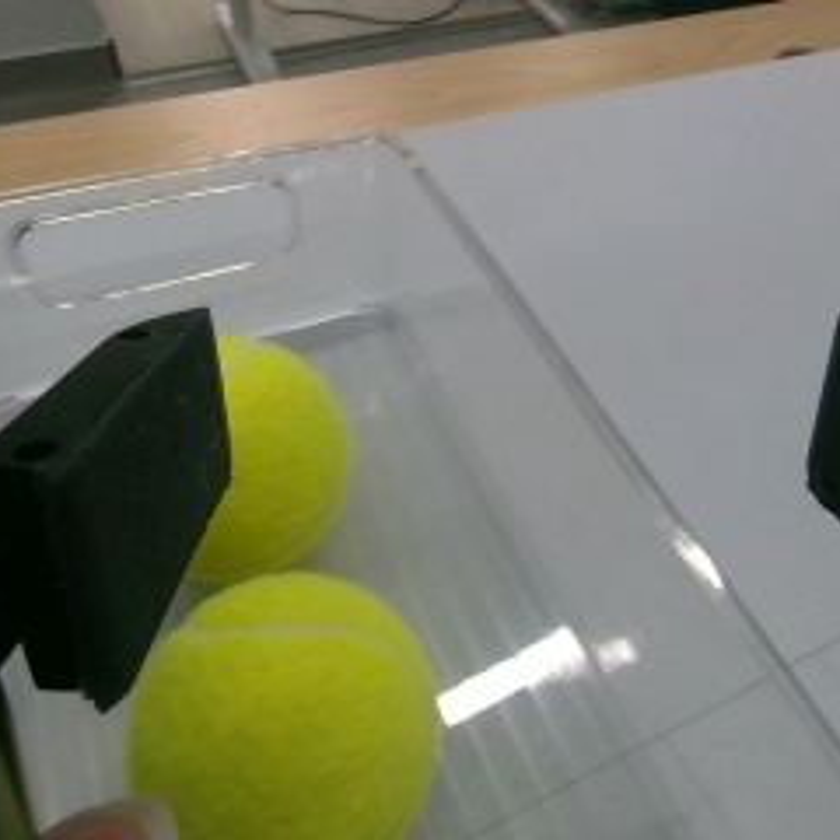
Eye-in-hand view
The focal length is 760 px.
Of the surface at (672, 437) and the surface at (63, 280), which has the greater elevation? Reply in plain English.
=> The one that's higher is the surface at (63, 280).
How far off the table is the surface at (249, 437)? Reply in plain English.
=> Relative to the table, the height of the surface at (249, 437) is 5.4 cm.
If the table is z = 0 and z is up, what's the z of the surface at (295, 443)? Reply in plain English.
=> Relative to the table, the height of the surface at (295, 443) is 4.8 cm.
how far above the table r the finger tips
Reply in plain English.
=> The fingertips are 13.0 cm off the table.
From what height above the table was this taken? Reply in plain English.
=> The lens's height over the table is 21.1 cm.
